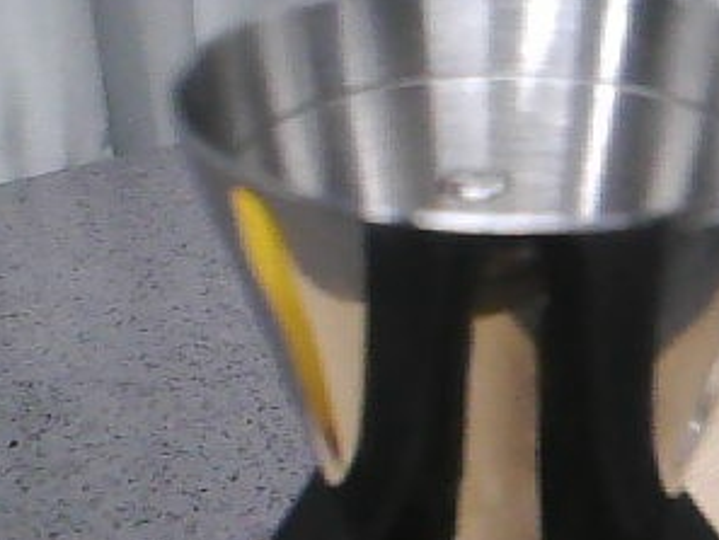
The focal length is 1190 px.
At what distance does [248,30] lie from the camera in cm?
9.1

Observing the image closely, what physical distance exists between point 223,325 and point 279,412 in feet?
0.210

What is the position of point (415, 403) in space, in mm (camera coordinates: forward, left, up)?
(71, -3, -8)

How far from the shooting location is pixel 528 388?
2.65 inches

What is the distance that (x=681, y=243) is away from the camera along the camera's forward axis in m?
0.062

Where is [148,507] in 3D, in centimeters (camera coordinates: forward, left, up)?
(38.0, 6.3, -7.2)

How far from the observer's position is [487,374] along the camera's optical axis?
6.7cm

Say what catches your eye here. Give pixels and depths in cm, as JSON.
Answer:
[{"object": "jigger", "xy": [509, 272], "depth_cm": 6.1}]

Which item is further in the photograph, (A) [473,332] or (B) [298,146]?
(B) [298,146]

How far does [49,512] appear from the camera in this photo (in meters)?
0.381

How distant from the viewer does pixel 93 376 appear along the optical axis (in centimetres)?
44.5

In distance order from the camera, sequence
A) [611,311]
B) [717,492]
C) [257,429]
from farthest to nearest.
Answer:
[257,429] → [717,492] → [611,311]

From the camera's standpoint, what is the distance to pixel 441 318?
0.212 ft

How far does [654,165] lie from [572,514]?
32 millimetres

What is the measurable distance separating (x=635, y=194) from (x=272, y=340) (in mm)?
34

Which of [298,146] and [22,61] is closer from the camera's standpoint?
[298,146]

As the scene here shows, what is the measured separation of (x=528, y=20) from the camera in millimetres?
102
